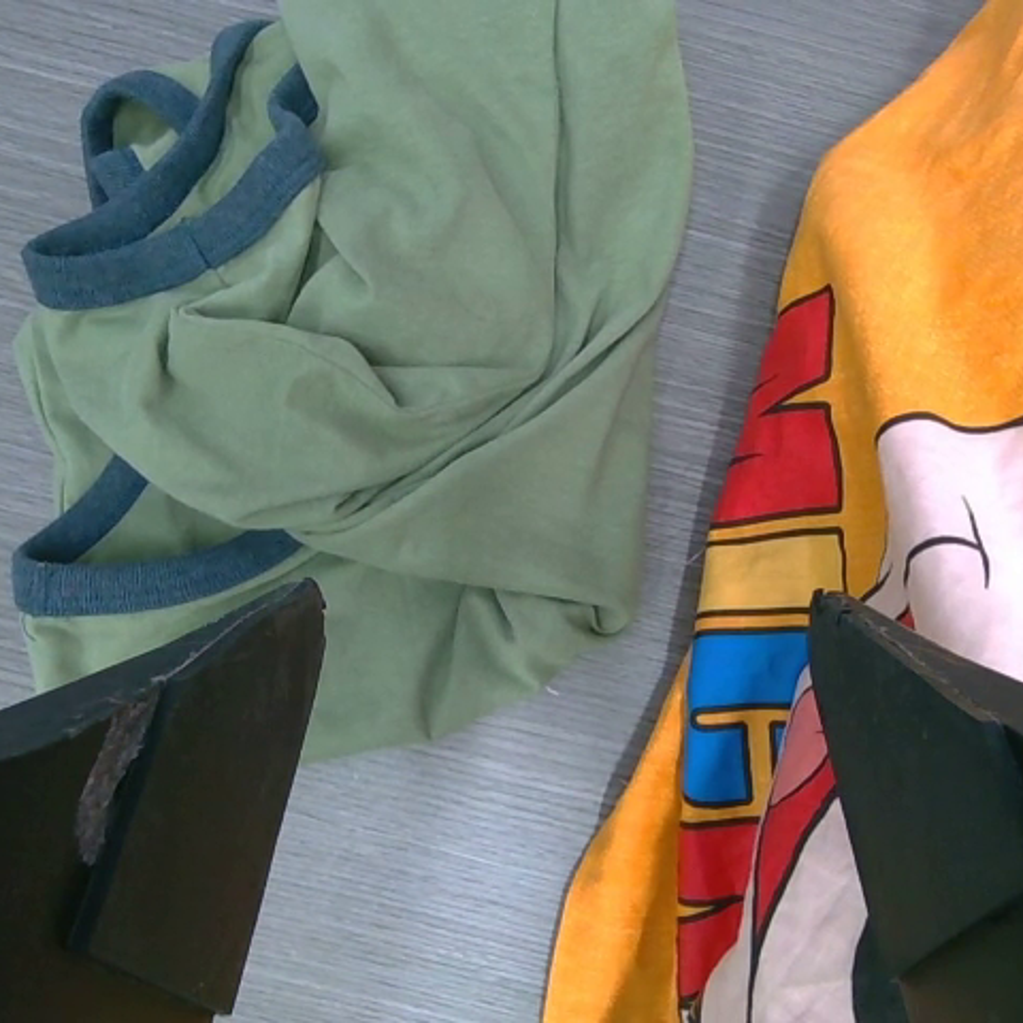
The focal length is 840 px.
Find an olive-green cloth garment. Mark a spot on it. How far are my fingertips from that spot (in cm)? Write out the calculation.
Where the fingertips would meet: pixel (560, 611), depth ≈ 14.9 cm
Olive-green cloth garment: pixel (384, 363), depth ≈ 26.4 cm
Ahead = object depth - fingertip depth = 26.4 - 14.9 = 11.5 cm
Right of the fingertips ≈ -5.8 cm
Down from the fingertips ≈ -6.4 cm
Total distance = √(ahead² + right² + down²) = √(11.5² + (-5.8)² + (-6.4)²) = 14.4 cm
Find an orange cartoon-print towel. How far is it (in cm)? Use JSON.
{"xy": [1000, 427], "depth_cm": 21.0}
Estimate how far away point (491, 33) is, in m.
0.272
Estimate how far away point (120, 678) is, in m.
0.098
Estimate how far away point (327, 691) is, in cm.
28.1
